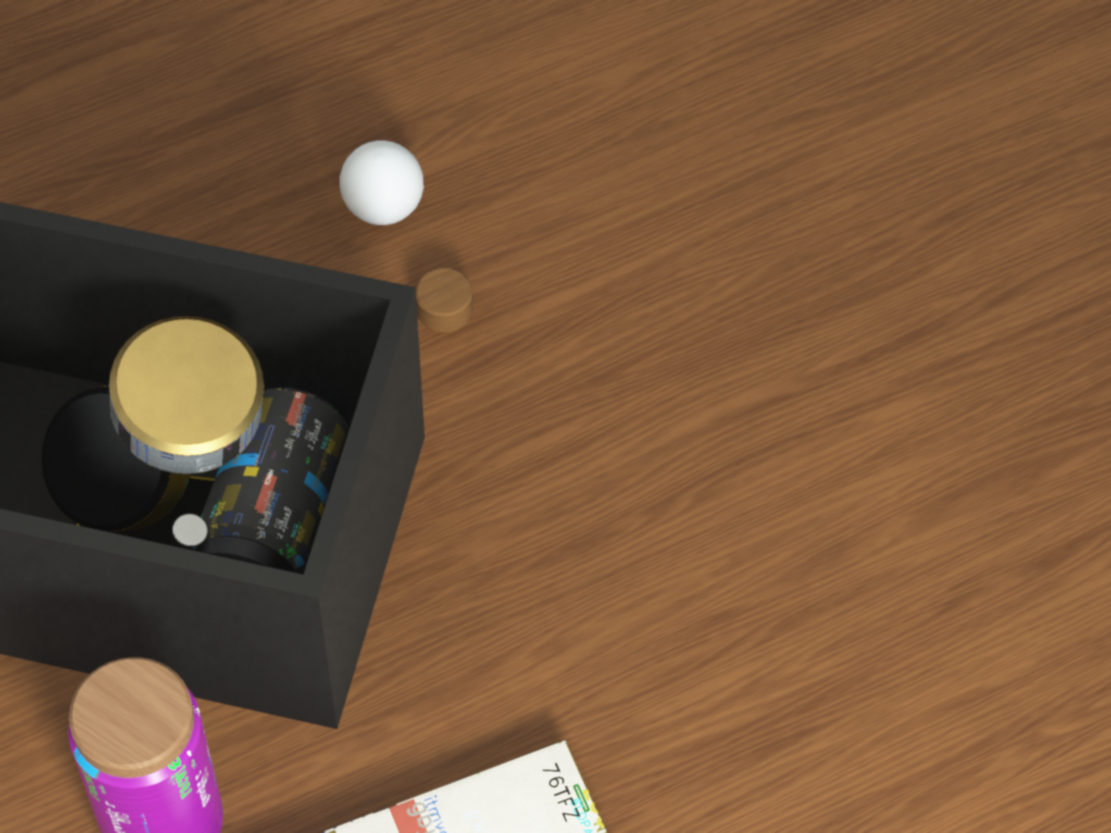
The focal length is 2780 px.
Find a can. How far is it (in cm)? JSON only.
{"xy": [186, 394], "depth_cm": 154.1}
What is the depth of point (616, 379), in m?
1.729
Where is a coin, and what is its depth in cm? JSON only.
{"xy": [190, 530], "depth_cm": 153.8}
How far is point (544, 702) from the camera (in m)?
1.618
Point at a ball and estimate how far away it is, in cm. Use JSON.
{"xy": [381, 182], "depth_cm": 174.3}
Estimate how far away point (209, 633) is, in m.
1.534
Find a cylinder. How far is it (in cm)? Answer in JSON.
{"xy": [444, 300], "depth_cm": 173.1}
